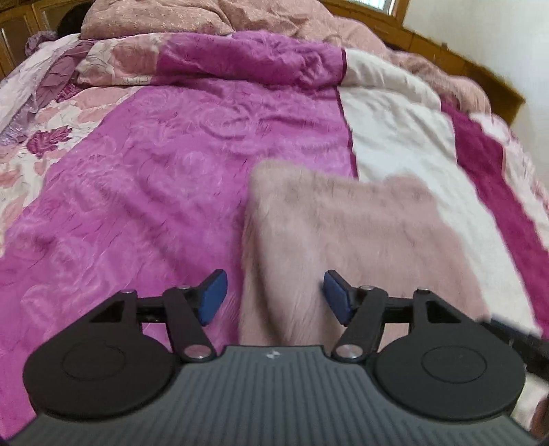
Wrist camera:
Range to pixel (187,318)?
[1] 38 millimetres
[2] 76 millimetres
2
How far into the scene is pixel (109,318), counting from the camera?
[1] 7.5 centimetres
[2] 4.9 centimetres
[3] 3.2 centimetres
1
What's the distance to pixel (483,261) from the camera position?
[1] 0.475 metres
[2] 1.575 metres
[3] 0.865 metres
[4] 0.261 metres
4
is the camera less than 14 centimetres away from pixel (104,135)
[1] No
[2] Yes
1
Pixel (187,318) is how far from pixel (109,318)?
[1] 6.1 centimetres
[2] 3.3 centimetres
2
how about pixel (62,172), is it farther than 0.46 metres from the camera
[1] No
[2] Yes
1
